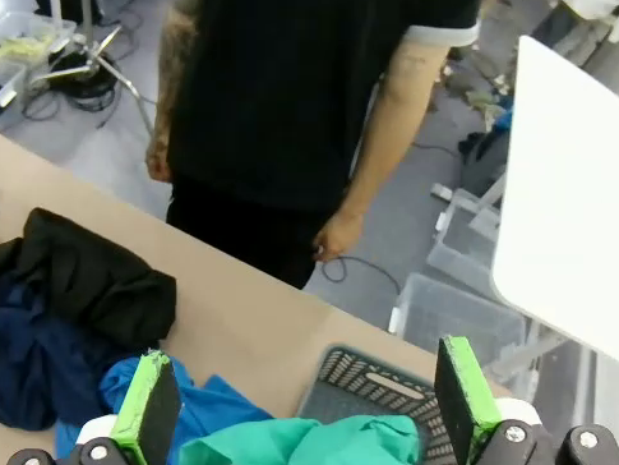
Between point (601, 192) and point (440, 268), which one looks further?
point (440, 268)

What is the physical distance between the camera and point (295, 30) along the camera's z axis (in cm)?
58.1

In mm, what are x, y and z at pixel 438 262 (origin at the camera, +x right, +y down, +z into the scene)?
(552, 126, 1941)

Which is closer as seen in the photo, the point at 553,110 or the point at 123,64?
the point at 553,110

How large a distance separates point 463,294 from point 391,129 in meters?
1.166

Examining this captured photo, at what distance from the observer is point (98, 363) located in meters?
0.512

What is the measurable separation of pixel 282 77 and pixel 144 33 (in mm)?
2140

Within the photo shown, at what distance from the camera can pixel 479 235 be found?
202.9 cm

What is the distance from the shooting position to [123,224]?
28.04 inches

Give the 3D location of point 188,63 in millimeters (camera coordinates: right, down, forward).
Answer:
(-201, -281, 719)

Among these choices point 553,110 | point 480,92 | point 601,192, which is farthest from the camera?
point 480,92

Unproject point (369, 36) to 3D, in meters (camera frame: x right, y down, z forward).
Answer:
(0.079, -0.262, 0.580)

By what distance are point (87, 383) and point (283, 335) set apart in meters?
0.294

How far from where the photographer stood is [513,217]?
3.057ft

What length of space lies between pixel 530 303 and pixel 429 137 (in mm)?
1713

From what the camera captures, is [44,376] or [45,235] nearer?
[44,376]

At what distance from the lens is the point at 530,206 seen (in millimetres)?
967

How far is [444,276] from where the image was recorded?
1931mm

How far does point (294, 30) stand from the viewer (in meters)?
0.582

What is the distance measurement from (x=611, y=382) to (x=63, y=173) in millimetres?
2091

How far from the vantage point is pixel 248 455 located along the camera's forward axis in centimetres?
41.8

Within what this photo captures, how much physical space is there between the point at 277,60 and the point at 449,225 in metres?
1.570

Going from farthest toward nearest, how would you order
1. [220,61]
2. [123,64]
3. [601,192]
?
[123,64], [601,192], [220,61]
